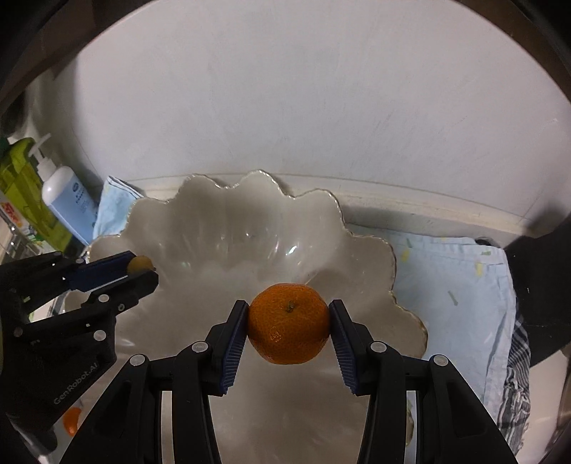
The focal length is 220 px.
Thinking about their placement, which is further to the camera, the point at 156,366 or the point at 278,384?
the point at 278,384

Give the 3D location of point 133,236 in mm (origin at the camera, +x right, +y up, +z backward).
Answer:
(-153, 9, -178)

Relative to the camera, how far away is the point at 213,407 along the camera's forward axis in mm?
135

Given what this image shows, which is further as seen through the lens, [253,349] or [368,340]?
[253,349]

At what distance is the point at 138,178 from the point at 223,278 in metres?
0.170

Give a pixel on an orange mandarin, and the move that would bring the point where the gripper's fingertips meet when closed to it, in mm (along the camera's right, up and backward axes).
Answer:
(288, 322), offset (-1, 1, 31)

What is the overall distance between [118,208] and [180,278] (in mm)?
140

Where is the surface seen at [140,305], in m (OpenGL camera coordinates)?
(-0.150, -0.061, -0.180)

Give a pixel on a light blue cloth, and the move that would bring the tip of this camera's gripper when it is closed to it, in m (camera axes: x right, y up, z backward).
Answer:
[446, 279], offset (0.161, 0.002, -0.052)

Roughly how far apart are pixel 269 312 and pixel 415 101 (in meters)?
0.174

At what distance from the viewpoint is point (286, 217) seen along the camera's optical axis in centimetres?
18.5

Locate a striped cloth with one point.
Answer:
[516, 374]

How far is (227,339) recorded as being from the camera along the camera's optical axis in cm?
8.4

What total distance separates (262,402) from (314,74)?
24.4 cm

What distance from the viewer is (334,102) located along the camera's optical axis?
0.134m

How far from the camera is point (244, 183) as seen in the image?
0.621ft

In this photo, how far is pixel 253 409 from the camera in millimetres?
136

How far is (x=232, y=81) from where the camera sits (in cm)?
12.5

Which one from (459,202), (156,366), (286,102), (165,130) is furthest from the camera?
(459,202)

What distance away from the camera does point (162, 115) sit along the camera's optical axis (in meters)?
0.148

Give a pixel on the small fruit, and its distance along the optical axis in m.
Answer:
(139, 263), 0.134 m
